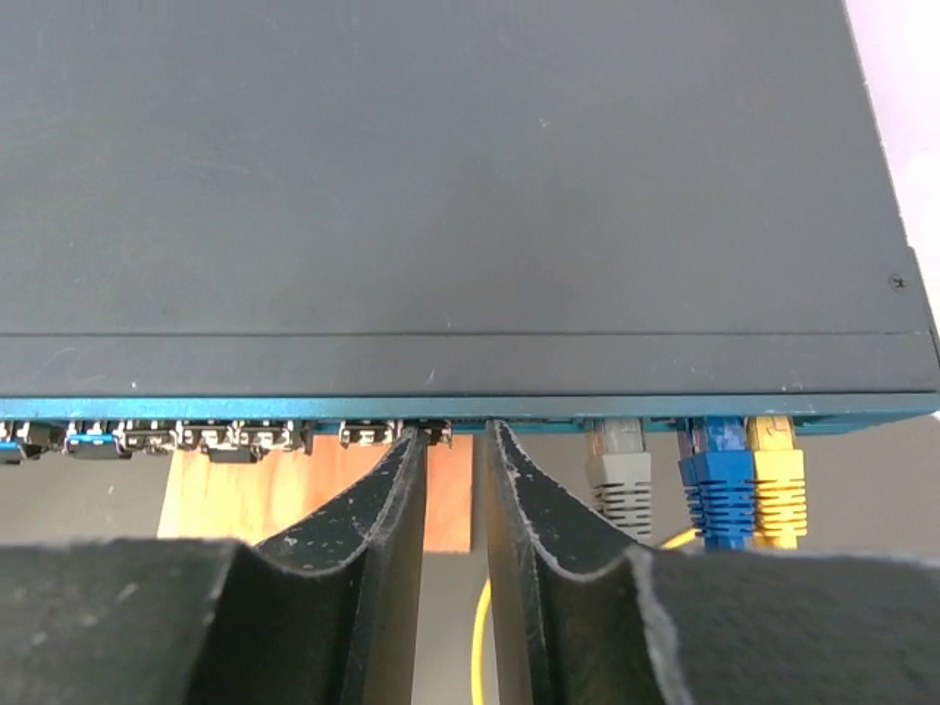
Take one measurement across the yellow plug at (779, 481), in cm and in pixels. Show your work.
Physical span ≈ 1.3 cm
Edges: (755, 483), (803, 481)
Span in pixels = sqrt((803 - 755)^2 + (483 - 481)^2) = 48 px
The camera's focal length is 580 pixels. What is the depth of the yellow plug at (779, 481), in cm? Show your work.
Distance = focal length * physical span / span in pixels = 580 * 1.3 / 48 = 15.7 cm
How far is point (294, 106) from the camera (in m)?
0.164
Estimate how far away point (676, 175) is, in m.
0.162
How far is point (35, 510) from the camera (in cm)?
42.0
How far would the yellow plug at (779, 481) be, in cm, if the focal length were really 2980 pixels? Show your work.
Distance = focal length * physical span / span in pixels = 2980 * 1.3 / 48 = 80.7 cm
